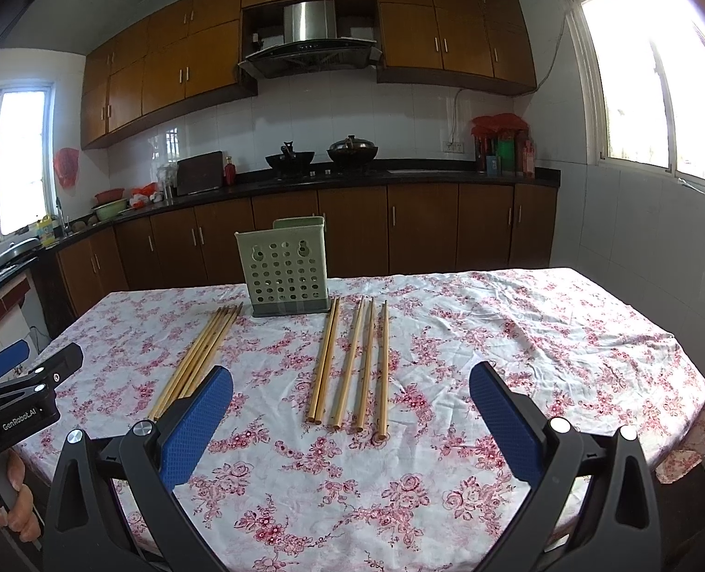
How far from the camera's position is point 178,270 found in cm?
165.3

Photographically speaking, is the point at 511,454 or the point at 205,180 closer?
the point at 511,454

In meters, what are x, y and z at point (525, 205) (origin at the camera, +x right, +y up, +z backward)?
(1.101, 0.509, -1.520)

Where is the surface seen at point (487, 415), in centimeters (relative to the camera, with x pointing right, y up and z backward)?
(5.0, -4.8, -9.0)

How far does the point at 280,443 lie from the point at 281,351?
0.497 feet

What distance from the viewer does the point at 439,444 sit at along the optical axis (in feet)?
0.73

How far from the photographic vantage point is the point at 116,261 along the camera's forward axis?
5.083 ft

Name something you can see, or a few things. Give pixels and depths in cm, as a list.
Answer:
- looser spread (352, 364): 33.9 cm

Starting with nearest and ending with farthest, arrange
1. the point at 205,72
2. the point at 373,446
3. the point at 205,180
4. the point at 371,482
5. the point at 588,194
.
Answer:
1. the point at 371,482
2. the point at 373,446
3. the point at 588,194
4. the point at 205,72
5. the point at 205,180

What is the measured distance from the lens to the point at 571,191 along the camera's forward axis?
1.34 metres

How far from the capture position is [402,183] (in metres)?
1.49

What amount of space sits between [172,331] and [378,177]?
1333mm

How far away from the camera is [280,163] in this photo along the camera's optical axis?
1.59 m

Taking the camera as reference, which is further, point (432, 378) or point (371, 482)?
point (432, 378)

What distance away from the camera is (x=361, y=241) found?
5.314 feet

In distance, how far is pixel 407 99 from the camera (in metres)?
1.77

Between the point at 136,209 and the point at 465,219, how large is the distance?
2.40 metres

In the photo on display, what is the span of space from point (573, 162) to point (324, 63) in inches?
69.36
